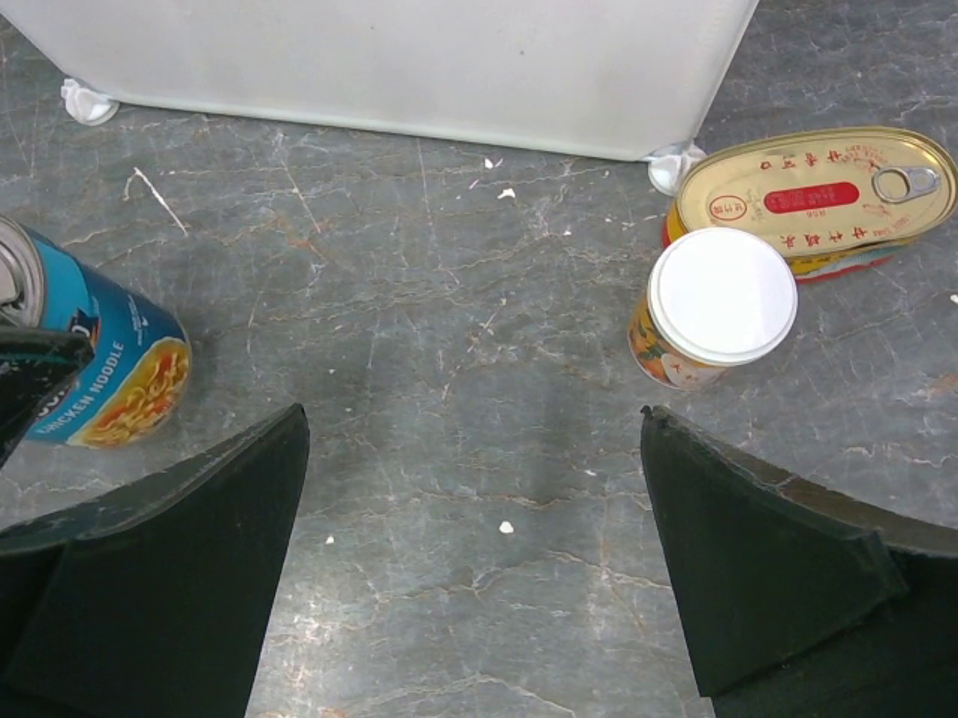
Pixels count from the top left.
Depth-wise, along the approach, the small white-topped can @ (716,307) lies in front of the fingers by 0.10 meters.
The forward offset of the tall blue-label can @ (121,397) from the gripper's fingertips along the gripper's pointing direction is 0.07 meters.
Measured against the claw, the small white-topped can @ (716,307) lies right.
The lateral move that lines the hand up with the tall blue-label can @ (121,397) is 0.16 meters to the left.
